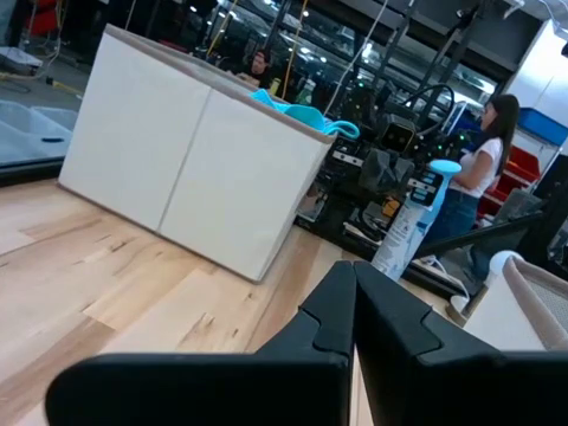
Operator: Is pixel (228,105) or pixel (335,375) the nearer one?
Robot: Pixel (335,375)
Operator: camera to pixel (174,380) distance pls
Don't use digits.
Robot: Three centimetres
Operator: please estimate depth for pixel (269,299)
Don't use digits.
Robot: Forty-six centimetres
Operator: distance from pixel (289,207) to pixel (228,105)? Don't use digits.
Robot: Fourteen centimetres
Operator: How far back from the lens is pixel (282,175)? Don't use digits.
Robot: Forty-eight centimetres
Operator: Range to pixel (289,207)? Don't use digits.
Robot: Forty-eight centimetres
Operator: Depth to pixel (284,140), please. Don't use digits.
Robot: Forty-seven centimetres
